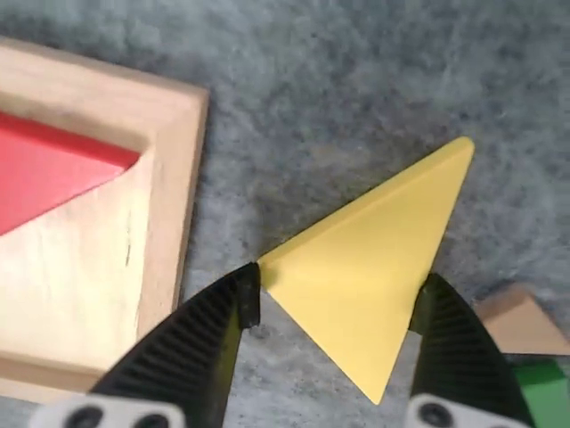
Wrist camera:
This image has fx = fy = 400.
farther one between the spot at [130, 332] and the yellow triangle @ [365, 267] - The spot at [130, 332].
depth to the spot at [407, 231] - 0.106 m.
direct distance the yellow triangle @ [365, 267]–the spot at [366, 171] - 0.027 m.
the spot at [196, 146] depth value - 0.101 m.
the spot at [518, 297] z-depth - 0.120 m.
